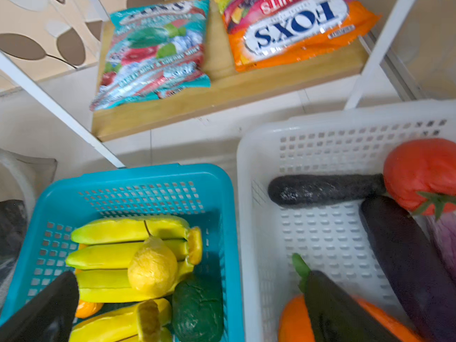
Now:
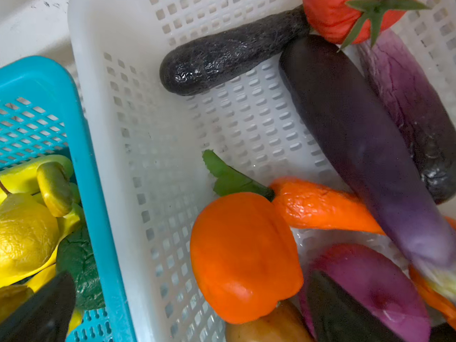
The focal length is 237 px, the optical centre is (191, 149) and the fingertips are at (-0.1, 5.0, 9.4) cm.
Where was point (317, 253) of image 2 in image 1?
out of view
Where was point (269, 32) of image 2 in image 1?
[355, 186]
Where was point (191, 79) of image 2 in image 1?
[293, 199]
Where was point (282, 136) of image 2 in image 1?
[355, 262]
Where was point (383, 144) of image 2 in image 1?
[444, 298]
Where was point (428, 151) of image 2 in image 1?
out of view
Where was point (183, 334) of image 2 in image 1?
out of view
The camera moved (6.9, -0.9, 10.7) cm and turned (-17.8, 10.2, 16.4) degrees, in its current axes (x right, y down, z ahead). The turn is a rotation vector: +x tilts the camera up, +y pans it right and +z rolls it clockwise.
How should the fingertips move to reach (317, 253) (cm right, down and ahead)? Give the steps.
Same point in image 1: out of view, so can't triangulate
Depth ≈ 19.7 cm
Right of the camera ≈ 10.4 cm
Down from the camera ≈ 8.1 cm
From the fingertips = (right, down, depth) − fingertips = (10.4, 8.1, 19.7) − (-0.1, 5.0, 9.4) = (10.5, 3.1, 10.3) cm
Between the fingers? no
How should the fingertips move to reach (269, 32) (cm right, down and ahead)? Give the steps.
Same point in image 1: (355, 186)
Lens distortion: small, but non-square pixels can throw off triangulation
Depth ≈ 19.0 cm
Right of the camera ≈ 6.2 cm
Down from the camera ≈ -8.8 cm
From the fingertips = (right, down, depth) − fingertips = (6.2, -8.8, 19.0) − (-0.1, 5.0, 9.4) = (6.3, -13.8, 9.6) cm
Between the fingers? no
